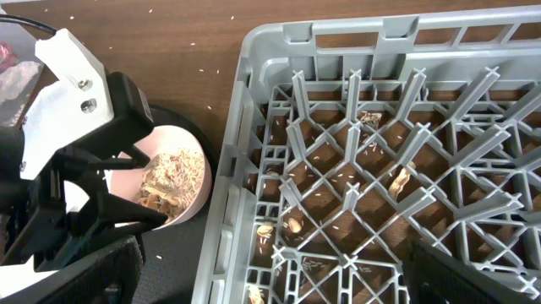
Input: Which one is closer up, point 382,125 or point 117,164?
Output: point 117,164
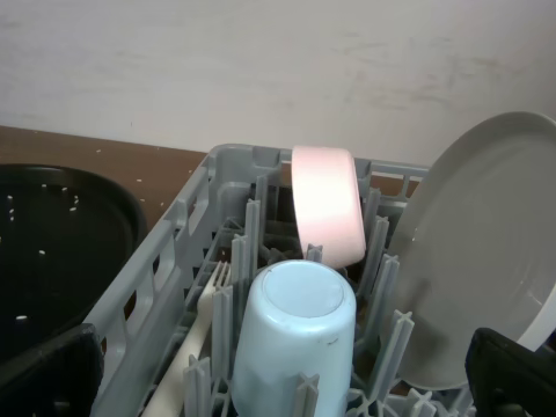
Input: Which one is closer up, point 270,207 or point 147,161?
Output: point 270,207
